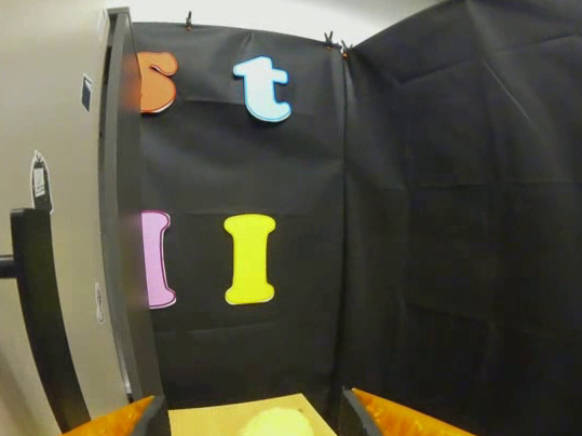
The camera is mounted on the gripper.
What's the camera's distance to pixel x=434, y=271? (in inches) ~35.5 inches
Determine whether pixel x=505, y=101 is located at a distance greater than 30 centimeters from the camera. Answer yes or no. yes
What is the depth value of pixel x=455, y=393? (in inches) ~29.5 inches
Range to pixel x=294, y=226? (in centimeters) ~118.4 centimeters
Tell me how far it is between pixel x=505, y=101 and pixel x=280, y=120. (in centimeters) ~75.7 centimeters
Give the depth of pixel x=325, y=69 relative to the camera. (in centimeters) ~130.8 centimeters
